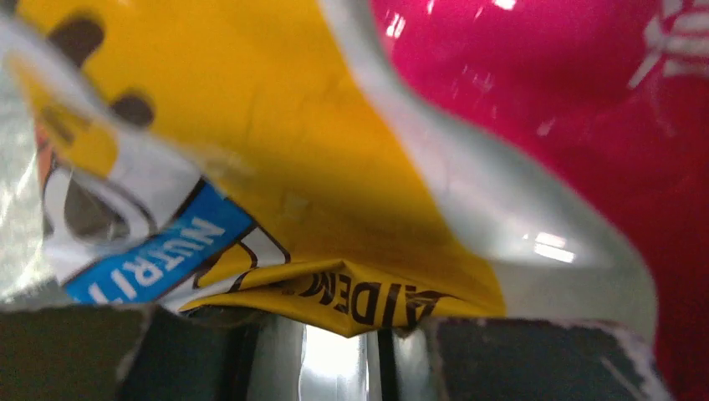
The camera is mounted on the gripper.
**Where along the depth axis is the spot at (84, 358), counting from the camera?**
approx. 31 mm

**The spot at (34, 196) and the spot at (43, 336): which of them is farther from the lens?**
the spot at (34, 196)

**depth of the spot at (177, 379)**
approx. 30 mm

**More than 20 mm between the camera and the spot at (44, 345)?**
yes

